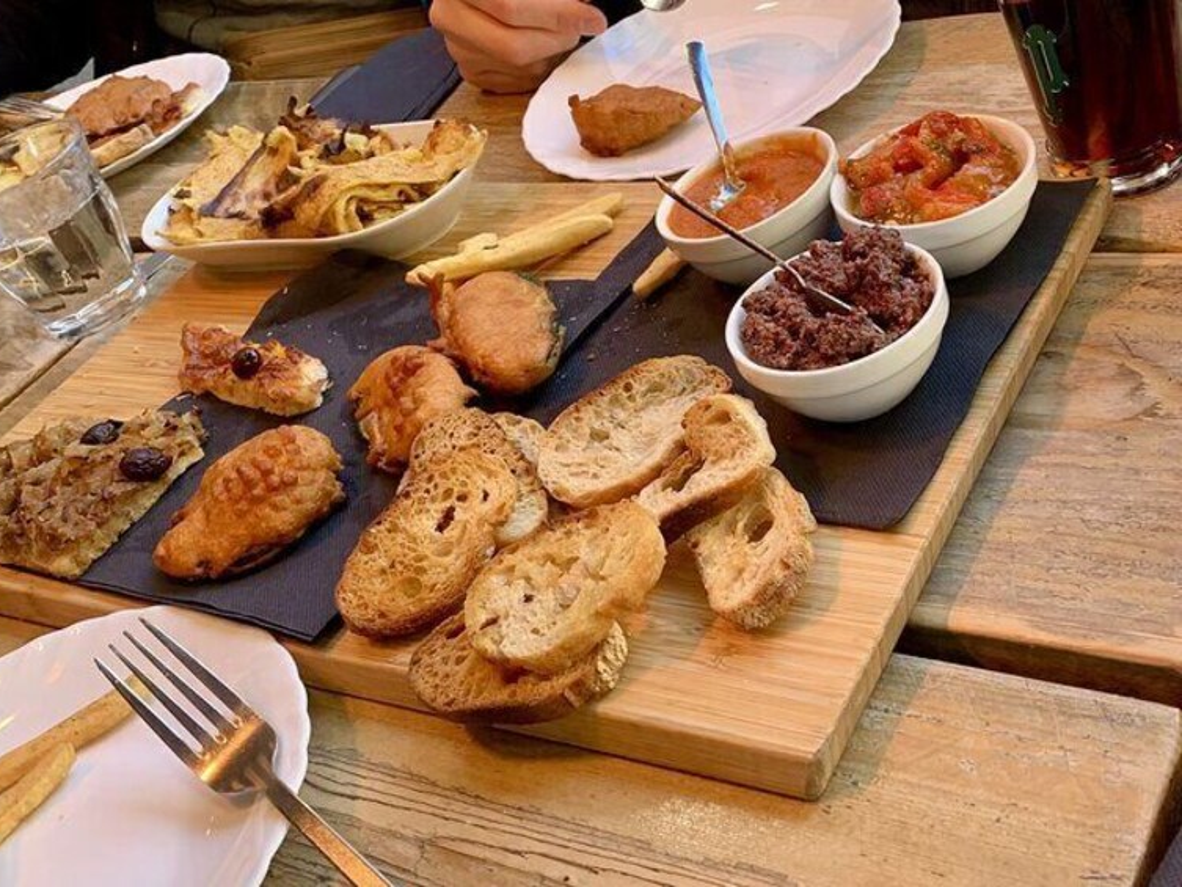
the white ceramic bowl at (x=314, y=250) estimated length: 15.5 cm.
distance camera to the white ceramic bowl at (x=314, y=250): 94.4 cm.
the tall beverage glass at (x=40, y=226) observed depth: 96.6 cm.
